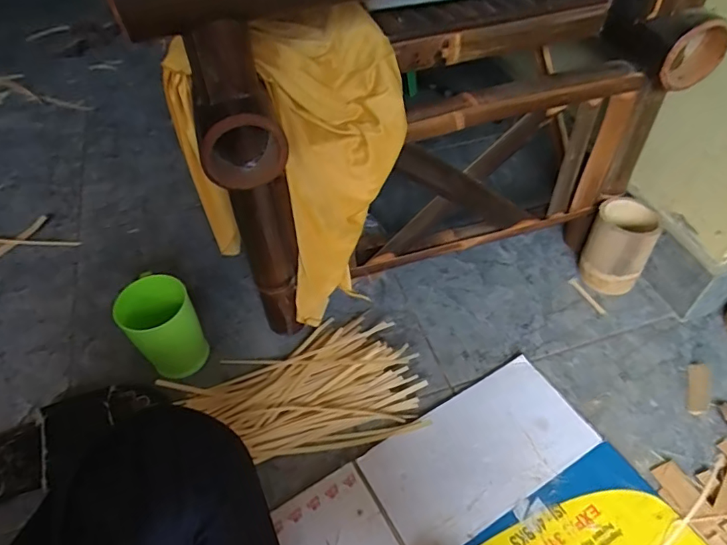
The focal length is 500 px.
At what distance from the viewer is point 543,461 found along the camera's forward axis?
60.6cm

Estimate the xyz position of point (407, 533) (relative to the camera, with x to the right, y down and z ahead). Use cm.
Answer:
(4.9, 29.1, 56.1)

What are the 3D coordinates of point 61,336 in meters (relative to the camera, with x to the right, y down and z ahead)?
(-0.457, 0.097, 0.763)

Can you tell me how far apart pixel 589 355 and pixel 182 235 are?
0.682 m

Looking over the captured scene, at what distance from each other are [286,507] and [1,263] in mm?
684

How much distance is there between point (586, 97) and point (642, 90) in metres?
0.086

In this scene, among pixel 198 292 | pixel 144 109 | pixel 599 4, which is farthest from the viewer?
pixel 144 109

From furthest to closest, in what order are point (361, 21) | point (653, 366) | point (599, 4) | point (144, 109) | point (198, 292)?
point (144, 109) > point (198, 292) > point (653, 366) > point (599, 4) > point (361, 21)

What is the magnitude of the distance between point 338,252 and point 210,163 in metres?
0.199

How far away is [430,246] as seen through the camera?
2.336 ft

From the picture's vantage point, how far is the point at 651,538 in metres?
0.547

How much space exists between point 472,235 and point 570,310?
193mm

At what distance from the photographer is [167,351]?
69.0 cm

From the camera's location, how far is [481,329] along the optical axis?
2.436ft

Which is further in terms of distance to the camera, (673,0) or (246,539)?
(673,0)

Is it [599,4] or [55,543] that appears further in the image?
[599,4]

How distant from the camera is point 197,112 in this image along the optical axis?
495 mm

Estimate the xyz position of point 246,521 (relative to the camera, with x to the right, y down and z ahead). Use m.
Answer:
(-0.094, 0.200, 0.404)

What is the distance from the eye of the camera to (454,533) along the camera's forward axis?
21.96 inches

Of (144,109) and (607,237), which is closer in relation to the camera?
(607,237)

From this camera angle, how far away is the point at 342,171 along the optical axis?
54.1 cm

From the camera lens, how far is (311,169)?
0.537m

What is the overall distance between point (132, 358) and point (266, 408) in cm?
23.2
